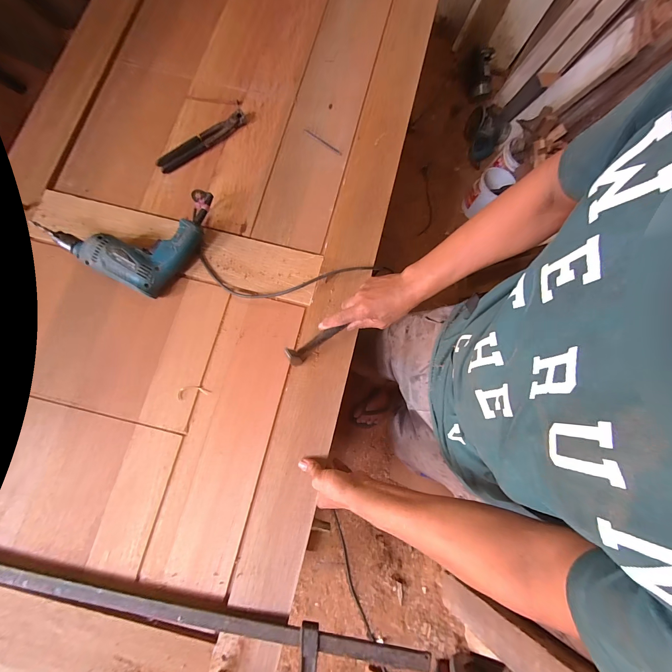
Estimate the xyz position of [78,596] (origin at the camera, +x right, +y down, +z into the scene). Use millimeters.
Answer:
(-420, 424, 493)

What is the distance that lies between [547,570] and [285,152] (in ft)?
2.68

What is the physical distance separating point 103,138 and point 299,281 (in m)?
0.58

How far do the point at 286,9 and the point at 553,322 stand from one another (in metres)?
1.02

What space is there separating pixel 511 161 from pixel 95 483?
6.476ft

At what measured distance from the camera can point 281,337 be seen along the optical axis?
0.60 m

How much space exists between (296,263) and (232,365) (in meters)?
0.24

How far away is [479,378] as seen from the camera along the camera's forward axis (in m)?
0.36

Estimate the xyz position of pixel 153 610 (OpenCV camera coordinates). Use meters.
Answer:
(-0.302, 0.453, 0.500)

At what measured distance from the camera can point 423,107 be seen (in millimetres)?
1694

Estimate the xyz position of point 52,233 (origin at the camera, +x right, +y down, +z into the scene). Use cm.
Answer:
(-53.7, -19.4, 57.2)

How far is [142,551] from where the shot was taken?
0.52 meters

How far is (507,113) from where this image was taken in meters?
1.69

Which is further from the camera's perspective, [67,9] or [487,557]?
[67,9]

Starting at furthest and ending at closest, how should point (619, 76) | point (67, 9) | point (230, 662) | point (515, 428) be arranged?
point (619, 76) → point (67, 9) → point (230, 662) → point (515, 428)

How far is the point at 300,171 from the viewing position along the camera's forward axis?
675mm

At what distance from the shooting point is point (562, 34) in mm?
1492

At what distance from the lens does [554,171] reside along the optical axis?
37.8 centimetres

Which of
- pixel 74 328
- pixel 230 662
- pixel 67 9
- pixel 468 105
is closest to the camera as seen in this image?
pixel 230 662

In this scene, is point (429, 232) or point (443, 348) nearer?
point (443, 348)

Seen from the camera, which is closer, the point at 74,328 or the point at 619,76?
the point at 74,328

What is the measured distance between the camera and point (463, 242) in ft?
1.49

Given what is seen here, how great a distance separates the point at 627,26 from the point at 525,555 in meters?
1.90
